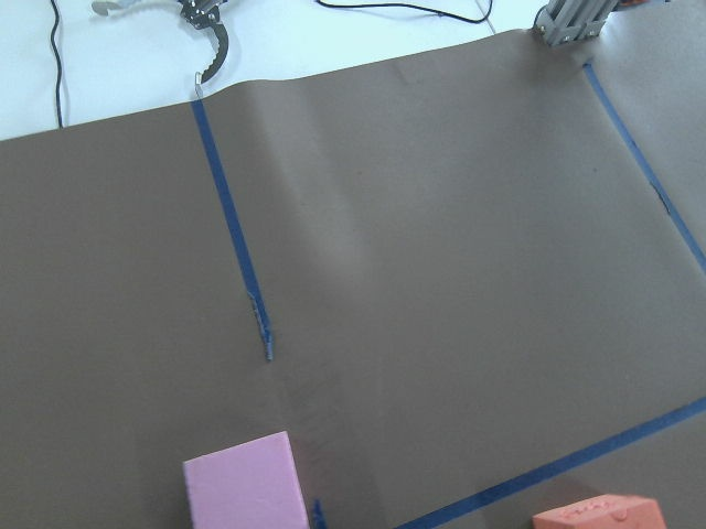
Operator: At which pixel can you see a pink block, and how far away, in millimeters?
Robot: [246, 482], 321 mm
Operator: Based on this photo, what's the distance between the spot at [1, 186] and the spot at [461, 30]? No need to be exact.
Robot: Straight line: 465 mm.
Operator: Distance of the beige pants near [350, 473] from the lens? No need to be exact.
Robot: I don't see the beige pants anywhere in the frame.
